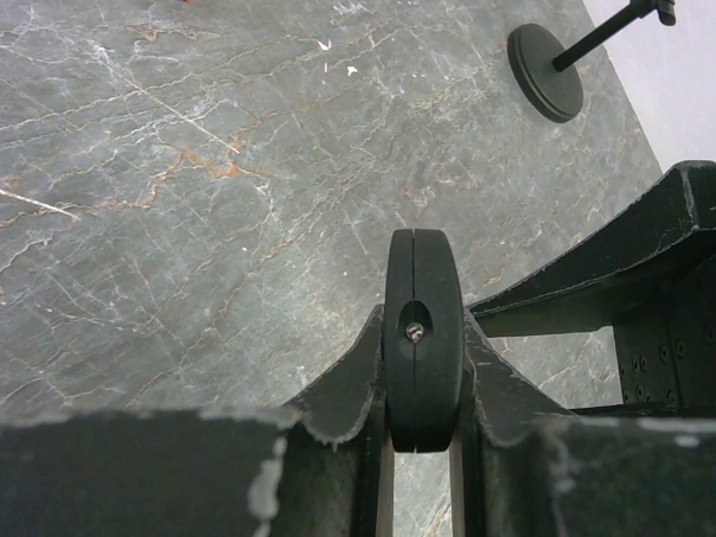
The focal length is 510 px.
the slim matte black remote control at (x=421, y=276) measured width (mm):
13
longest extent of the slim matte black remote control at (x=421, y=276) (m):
0.039
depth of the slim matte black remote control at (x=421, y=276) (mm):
86
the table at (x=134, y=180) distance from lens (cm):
24.5
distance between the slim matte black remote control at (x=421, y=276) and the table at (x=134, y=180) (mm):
217
